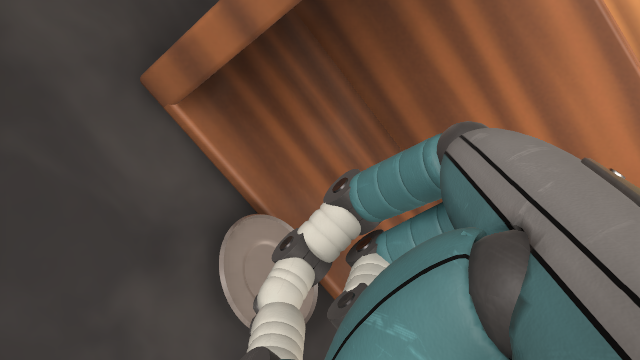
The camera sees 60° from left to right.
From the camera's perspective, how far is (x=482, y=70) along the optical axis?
256mm

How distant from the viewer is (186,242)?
0.587 ft

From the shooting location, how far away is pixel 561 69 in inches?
9.58

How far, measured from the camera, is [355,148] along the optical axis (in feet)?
0.863

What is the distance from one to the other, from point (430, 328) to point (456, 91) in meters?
0.206

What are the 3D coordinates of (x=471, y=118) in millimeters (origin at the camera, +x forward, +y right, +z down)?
(271, 75, -30)

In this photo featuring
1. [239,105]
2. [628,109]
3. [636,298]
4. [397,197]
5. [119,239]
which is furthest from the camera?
[628,109]

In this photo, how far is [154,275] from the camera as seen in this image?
16.6 cm

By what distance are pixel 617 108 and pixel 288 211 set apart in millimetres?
154

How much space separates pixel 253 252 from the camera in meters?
0.191

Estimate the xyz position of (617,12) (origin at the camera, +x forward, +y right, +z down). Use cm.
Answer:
(44.2, 23.9, -13.4)

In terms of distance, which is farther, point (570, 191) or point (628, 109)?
point (628, 109)

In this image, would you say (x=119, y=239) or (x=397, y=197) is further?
(x=119, y=239)

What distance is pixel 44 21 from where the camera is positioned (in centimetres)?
17.3

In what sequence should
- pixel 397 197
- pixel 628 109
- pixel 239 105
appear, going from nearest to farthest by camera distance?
pixel 397 197, pixel 239 105, pixel 628 109

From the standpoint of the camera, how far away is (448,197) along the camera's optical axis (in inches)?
4.03

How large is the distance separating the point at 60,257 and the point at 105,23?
86 mm

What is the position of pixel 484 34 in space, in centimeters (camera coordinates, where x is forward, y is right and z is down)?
(24.6, 7.4, -6.5)

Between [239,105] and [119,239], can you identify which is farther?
[239,105]

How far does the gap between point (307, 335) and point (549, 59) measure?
0.518 feet

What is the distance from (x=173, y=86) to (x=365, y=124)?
118 millimetres

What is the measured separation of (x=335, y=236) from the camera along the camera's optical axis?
145 mm

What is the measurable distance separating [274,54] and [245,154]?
0.061 m
